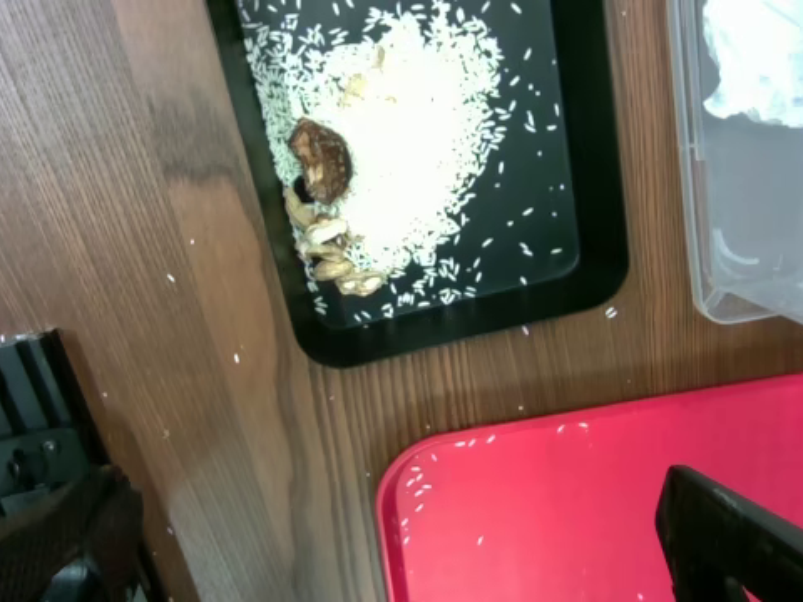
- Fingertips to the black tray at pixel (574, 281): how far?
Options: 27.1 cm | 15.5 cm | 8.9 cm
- 27.1 cm
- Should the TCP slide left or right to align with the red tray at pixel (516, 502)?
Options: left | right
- right
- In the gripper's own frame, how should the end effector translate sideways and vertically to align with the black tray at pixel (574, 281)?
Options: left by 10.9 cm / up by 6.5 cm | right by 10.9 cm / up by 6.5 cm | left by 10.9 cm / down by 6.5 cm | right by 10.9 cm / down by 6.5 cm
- right by 10.9 cm / down by 6.5 cm
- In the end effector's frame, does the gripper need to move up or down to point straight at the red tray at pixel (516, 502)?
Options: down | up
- down
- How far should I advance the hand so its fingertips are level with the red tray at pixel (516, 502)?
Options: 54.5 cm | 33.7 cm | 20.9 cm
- 20.9 cm
